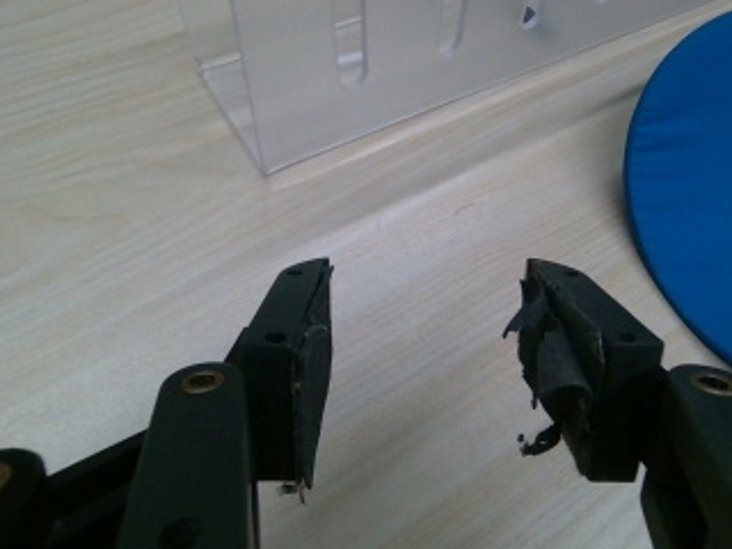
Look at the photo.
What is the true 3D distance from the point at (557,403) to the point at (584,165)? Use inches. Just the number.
5.5

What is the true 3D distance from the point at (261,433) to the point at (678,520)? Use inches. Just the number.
2.3

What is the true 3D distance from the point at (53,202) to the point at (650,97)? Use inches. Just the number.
8.4

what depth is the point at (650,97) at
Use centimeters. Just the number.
17.5

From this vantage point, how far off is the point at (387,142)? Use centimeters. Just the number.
19.1

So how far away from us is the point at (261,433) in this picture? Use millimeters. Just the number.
76

